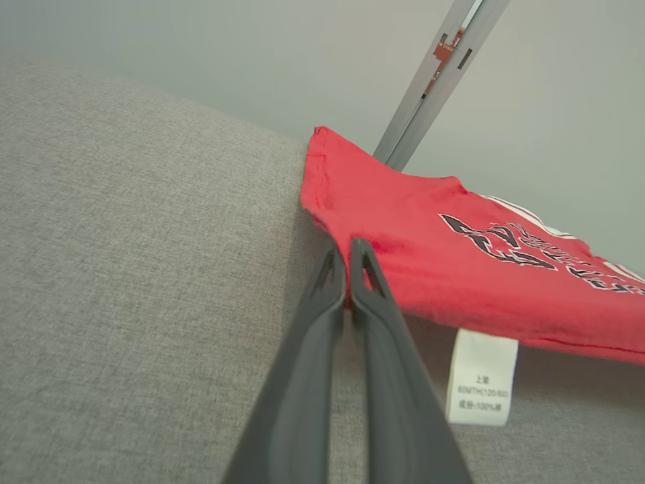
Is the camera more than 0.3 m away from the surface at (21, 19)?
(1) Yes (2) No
(1)

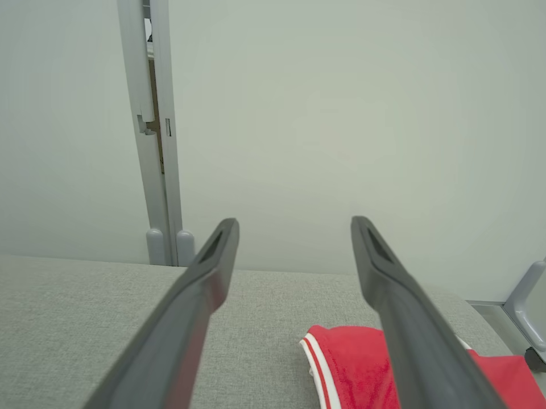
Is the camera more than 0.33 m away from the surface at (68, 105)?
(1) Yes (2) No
(1)

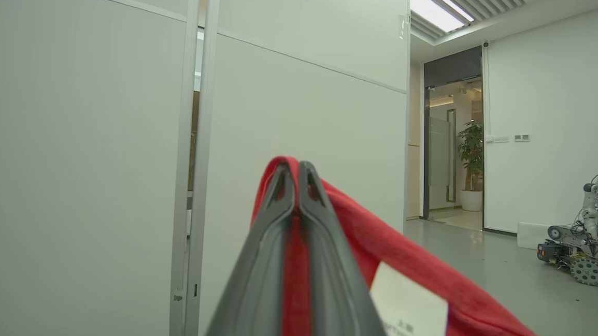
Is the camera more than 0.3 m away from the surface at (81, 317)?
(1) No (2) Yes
(2)

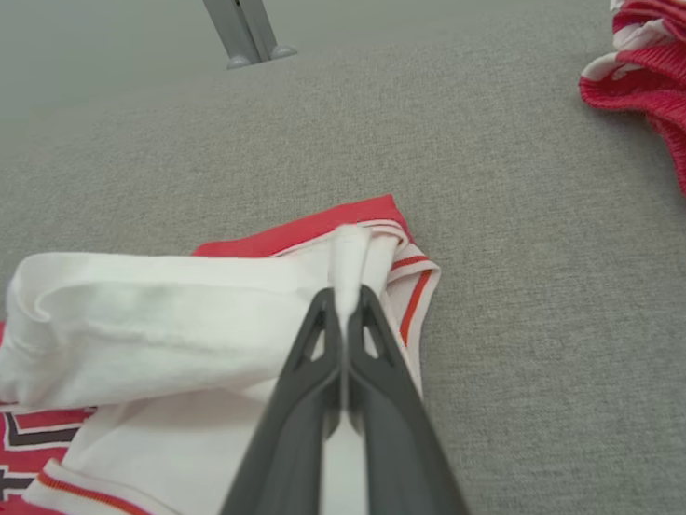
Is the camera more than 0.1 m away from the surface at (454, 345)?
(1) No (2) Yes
(2)

